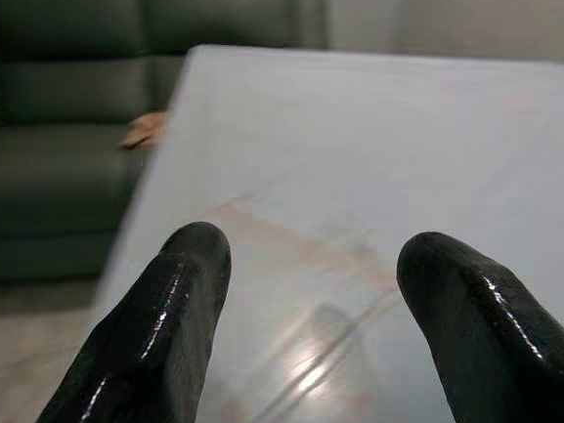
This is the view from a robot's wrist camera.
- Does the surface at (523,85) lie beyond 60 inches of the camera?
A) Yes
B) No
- B) No
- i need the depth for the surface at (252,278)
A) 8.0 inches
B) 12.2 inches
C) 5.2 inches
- A) 8.0 inches
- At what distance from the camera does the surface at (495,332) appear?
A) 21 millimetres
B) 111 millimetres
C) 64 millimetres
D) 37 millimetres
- C) 64 millimetres
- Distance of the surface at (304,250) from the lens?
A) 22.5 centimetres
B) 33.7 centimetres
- A) 22.5 centimetres
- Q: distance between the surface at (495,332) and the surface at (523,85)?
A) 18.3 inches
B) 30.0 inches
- B) 30.0 inches
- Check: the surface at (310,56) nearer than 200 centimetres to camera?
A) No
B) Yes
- B) Yes
